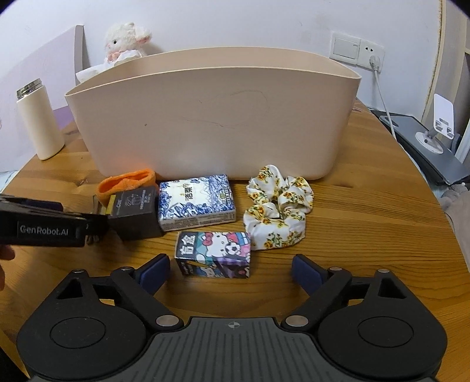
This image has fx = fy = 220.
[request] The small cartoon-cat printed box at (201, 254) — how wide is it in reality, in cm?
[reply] That'd be about 3.2 cm.
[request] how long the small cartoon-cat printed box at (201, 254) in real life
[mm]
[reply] Best guess, 50 mm.
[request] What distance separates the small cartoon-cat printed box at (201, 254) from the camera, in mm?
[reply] The camera is 139 mm from the small cartoon-cat printed box at (201, 254).
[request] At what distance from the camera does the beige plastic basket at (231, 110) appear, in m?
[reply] Maybe 0.155 m.
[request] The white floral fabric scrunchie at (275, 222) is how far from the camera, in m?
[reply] Close to 0.163 m.
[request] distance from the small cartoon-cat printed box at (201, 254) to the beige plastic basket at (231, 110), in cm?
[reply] 10.6 cm
